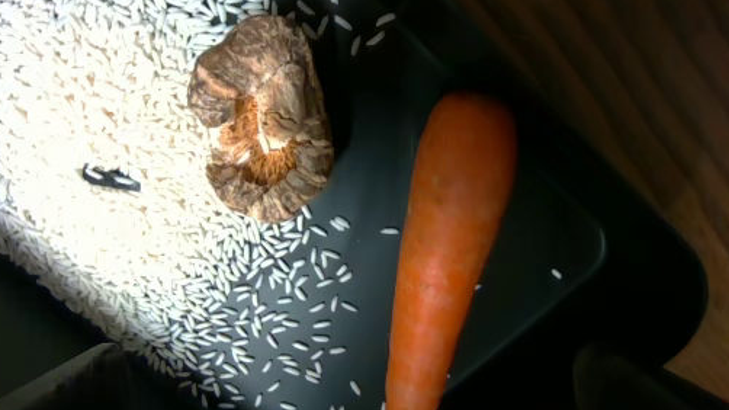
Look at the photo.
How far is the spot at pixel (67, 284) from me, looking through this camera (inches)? 7.4 in
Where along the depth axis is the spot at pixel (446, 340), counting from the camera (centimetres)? 16.0 cm
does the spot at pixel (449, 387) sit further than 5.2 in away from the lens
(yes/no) yes
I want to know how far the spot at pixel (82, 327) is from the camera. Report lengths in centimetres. 19.1 cm
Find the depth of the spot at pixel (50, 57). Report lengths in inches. 6.4 in
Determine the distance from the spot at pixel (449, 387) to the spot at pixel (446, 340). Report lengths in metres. 0.046 m
